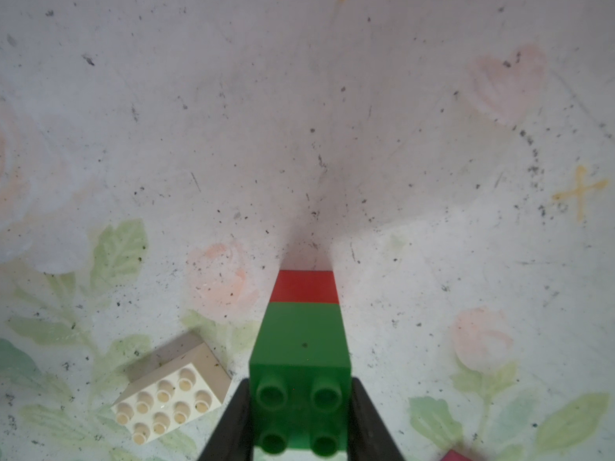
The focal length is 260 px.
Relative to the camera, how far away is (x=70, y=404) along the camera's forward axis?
178mm

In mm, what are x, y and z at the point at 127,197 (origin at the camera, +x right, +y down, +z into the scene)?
(-102, -17, 146)

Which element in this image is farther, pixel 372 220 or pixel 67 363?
pixel 67 363

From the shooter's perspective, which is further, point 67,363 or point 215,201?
point 67,363

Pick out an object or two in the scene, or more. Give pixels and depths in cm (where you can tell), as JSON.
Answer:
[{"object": "dark green brick", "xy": [303, 348], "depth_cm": 8.6}, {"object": "red brick", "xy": [305, 286]}]

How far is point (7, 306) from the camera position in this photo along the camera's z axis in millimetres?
163

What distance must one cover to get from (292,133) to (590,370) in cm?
22.1

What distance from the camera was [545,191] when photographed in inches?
5.55

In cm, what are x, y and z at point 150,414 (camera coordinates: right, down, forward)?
(-9.6, 10.5, 15.4)

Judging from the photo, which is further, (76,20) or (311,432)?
(76,20)

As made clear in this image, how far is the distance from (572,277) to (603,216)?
3.3cm

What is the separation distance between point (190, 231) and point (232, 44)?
92mm

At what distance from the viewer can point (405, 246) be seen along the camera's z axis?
0.487 feet

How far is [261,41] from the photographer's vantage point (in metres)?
0.13

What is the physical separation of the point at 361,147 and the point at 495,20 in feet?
0.25

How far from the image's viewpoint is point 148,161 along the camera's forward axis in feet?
0.47

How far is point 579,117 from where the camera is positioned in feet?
0.44

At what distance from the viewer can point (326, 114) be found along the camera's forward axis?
0.14 metres
